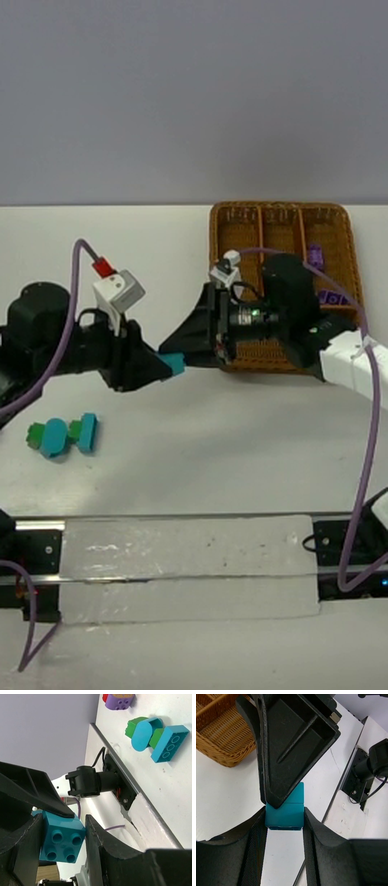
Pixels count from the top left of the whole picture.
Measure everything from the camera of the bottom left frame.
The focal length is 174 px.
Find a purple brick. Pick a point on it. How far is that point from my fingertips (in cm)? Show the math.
Where the fingertips would meet: pixel (64, 817), depth ≈ 14.9 cm
Purple brick: pixel (119, 700), depth ≈ 38.8 cm
Ahead = object depth − fingertip depth = 38.8 − 14.9 = 23.9 cm
Right of the fingertips ≈ 11.5 cm
Down from the fingertips ≈ -23.5 cm
Distance = √(ahead² + right² + down²) = √(23.9² + 11.5² + (-23.5)²) = 35.4 cm
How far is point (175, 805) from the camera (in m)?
0.327
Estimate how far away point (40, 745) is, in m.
0.725
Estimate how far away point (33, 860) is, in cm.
9.9
